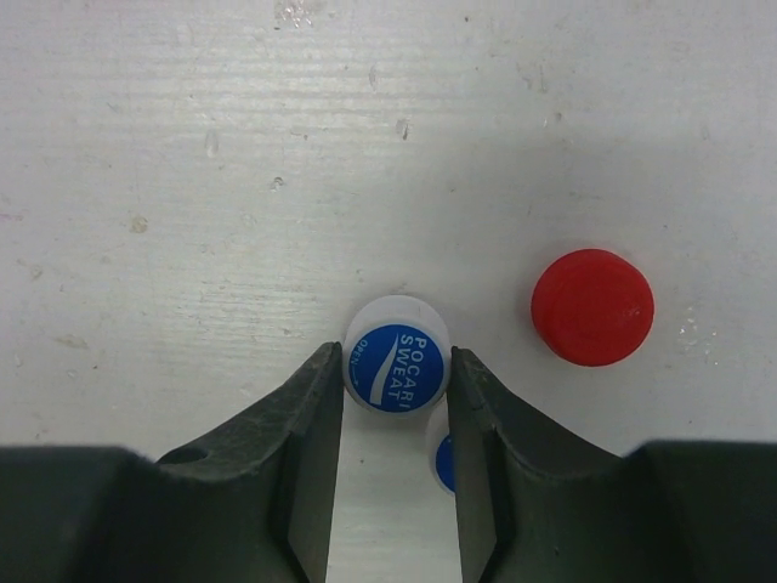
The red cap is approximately 3.3 cm in width.
